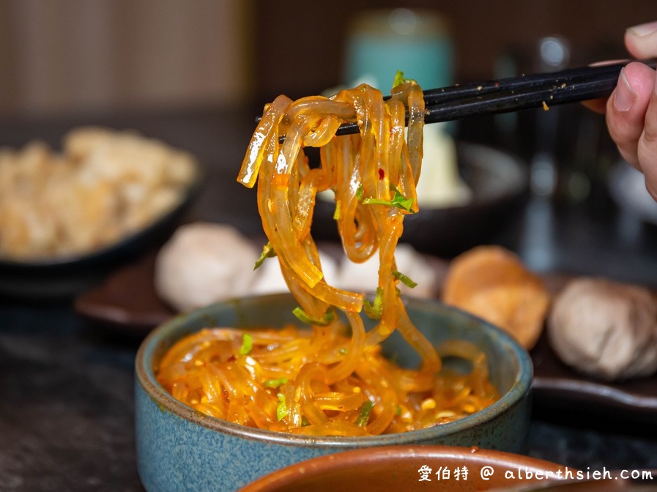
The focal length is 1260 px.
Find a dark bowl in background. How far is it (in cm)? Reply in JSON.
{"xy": [464, 220], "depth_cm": 60.3}
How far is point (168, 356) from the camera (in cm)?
42.2
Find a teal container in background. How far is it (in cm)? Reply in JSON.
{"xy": [398, 48], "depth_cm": 88.9}
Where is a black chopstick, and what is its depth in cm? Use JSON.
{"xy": [517, 94], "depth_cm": 41.9}
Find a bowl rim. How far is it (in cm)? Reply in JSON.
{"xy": [327, 442], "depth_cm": 35.9}
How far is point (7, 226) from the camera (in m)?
0.58
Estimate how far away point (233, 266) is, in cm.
54.8
